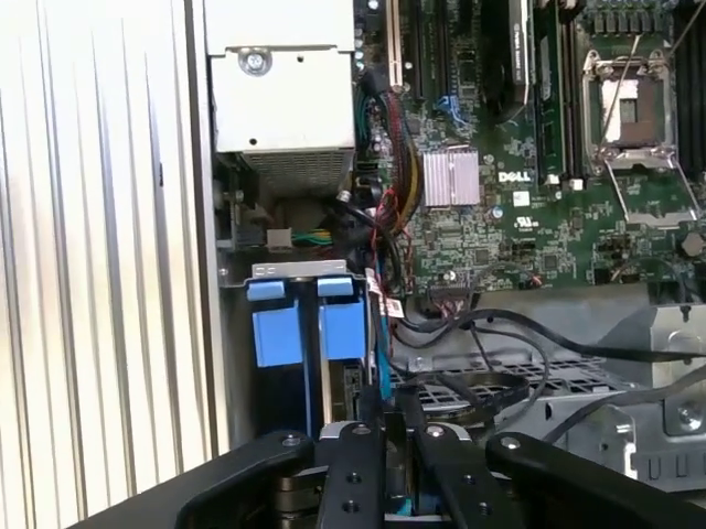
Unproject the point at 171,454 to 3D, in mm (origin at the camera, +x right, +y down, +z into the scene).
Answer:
(-146, 150, 351)

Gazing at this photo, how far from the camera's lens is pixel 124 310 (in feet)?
1.140

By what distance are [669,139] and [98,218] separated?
472mm

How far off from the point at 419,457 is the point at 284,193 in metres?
0.241

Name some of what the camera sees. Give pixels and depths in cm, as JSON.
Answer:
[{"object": "perforated cage", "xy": [583, 376], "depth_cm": 31.3}]

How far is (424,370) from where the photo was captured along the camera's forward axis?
0.356 metres

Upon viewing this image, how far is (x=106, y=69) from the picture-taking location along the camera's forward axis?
1.130ft

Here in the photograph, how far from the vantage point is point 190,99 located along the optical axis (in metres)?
0.351

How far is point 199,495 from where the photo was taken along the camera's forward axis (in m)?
0.080

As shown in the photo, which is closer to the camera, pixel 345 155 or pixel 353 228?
pixel 345 155

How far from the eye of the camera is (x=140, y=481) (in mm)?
348

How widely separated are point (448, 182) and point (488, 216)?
1.71 inches

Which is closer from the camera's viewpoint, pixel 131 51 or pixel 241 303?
pixel 241 303

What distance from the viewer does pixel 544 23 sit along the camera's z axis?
339mm

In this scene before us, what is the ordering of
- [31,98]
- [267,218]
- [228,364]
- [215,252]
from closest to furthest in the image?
1. [215,252]
2. [228,364]
3. [267,218]
4. [31,98]

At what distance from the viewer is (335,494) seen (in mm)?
79

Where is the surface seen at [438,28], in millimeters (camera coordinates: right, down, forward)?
(68, -192, 343)

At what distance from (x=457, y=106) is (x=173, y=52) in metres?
0.232
